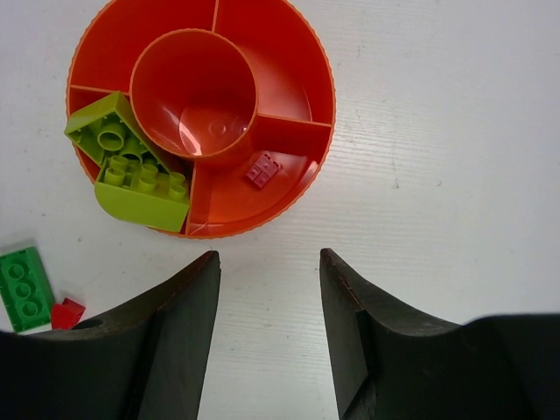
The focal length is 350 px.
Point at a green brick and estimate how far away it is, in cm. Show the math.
Location: (26, 292)
Opposite edges: (12, 253), (37, 326)
Apparent size = √((37 − 12)² + (326 − 253)²) = 77 px
Physical size ≈ 6.2 cm
Depth = focal length × physical size / apparent size = 350 × 6.2 / 77 = 28.2 cm
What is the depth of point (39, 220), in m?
0.279
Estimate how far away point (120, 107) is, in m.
0.175
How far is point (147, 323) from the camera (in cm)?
7.5
